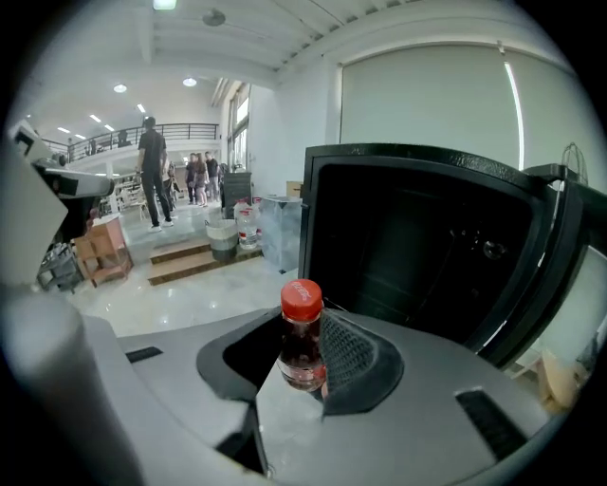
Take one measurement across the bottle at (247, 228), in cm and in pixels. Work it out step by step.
Real size ≈ 51.2 cm
Opposite edges: (247, 210), (247, 249)
Apparent size = 249 - 210 = 39 px
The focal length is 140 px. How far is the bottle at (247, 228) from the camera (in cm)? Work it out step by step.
Distance from the camera = focal length · real size / apparent size = 140 · 51.2 / 39 = 183.8 cm
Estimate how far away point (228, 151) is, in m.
5.035
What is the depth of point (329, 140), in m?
1.385
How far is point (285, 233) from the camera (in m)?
1.421
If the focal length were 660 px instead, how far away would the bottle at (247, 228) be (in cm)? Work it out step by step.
Distance from the camera = focal length · real size / apparent size = 660 · 51.2 / 39 = 866.5 cm
